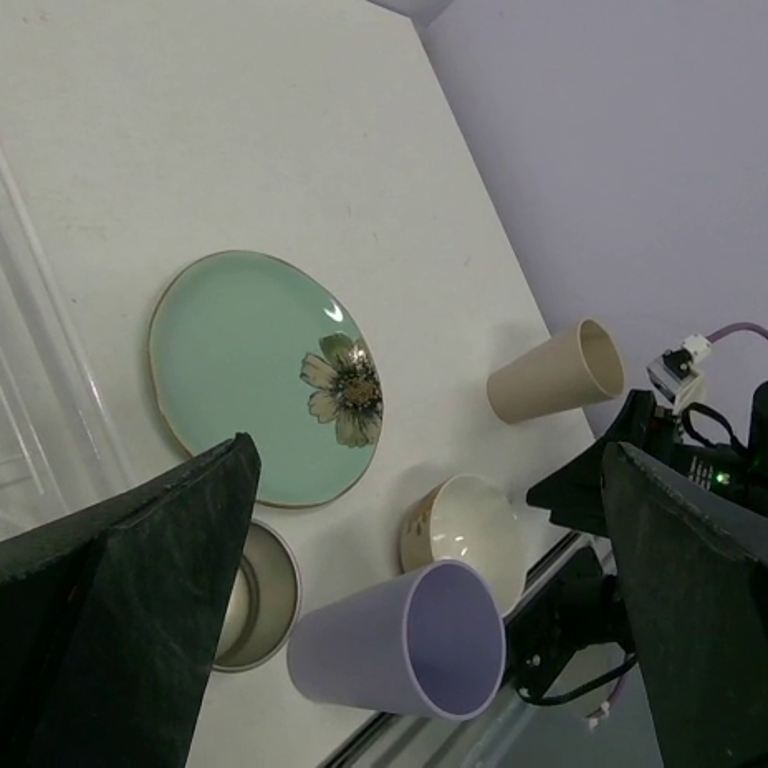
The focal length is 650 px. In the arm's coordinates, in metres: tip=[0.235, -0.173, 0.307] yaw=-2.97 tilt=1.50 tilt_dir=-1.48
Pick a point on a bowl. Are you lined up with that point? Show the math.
Bowl: pixel (265, 593)
Where the gripper would land if lowered straight down: (5, 628)
Offset right in the picture ≈ 0.111 m
Offset up in the picture ≈ 0.031 m
Picture right, in the arm's axes = (cos(yaw), sin(yaw)) = (cos(-2.97), sin(-2.97)) = (-0.985, -0.171)
Picture up, in the arm's axes = (-sin(yaw), cos(yaw)) = (0.171, -0.985)
Move = offset right × picture right + offset up × picture up = 0.111 × (-0.985, -0.171) + 0.031 × (0.171, -0.985) = (-0.104, -0.050) m
New position = tip + move = (0.235, -0.173) + (-0.104, -0.050) = (0.131, -0.223) m
Distance to move = √((-0.104)² + (-0.050)²) = 0.115 m
Lined up (within 0.02 m)? 0.115 ≥ 0.02, so no
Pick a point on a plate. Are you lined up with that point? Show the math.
Plate: pixel (259, 353)
Where the gripper would land if lowered straight down: (5, 628)
Offset right in the picture ≈ 0.097 m
Offset up in the picture ≈ 0.214 m
Picture right, in the arm's axes = (cos(yaw), sin(yaw)) = (cos(-2.97), sin(-2.97)) = (-0.985, -0.171)
Picture up, in the arm's axes = (-sin(yaw), cos(yaw)) = (0.171, -0.985)
Move = offset right × picture right + offset up × picture up = 0.097 × (-0.985, -0.171) + 0.214 × (0.171, -0.985) = (-0.059, -0.227) m
New position = tip + move = (0.235, -0.173) + (-0.059, -0.227) = (0.176, -0.400) m
Distance to move = √((-0.059)² + (-0.227)²) = 0.235 m
Lined up (within 0.02 m)? 0.235 ≥ 0.02, so no
